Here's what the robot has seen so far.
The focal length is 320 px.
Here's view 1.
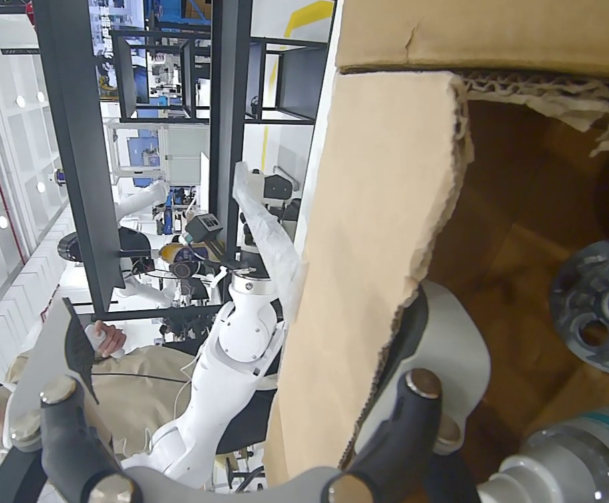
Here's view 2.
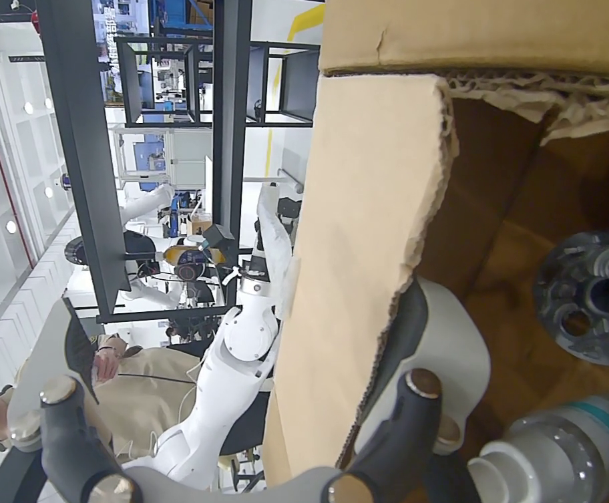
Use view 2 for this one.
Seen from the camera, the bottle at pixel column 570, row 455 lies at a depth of 12.9 cm.
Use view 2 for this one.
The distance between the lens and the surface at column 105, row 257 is 70.0 cm.
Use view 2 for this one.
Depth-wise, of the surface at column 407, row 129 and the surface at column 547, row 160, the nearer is the surface at column 407, row 129.
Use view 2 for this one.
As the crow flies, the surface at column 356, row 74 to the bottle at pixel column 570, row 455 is 17.4 cm.
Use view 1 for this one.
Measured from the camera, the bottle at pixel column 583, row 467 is 12.7 cm away.
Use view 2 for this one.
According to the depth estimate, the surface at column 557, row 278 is 17.2 cm from the camera.
